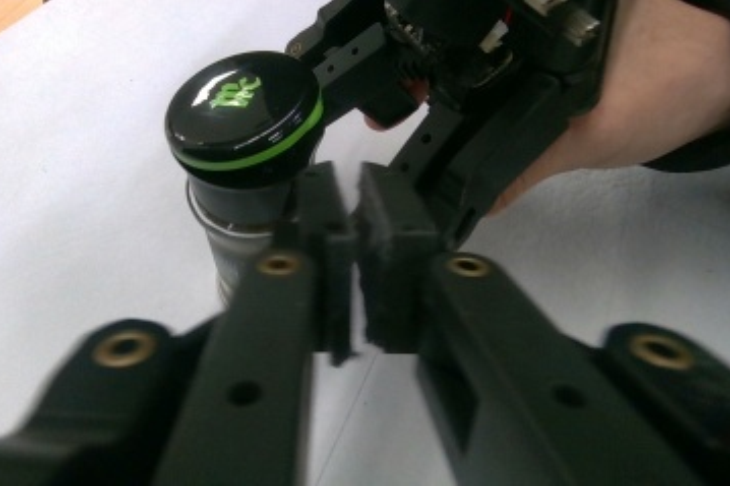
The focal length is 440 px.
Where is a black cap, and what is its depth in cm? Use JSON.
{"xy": [245, 127], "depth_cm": 11.0}
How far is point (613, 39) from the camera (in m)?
0.14
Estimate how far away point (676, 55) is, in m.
0.14
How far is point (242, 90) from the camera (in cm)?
11.7
